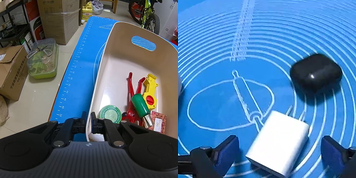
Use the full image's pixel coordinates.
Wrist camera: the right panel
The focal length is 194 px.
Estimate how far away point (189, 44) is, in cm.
27.0
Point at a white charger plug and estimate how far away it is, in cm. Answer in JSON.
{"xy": [280, 143], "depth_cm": 14.6}
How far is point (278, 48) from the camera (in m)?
0.242
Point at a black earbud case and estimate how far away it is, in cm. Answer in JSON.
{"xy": [316, 72], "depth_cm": 18.4}
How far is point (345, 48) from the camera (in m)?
0.234
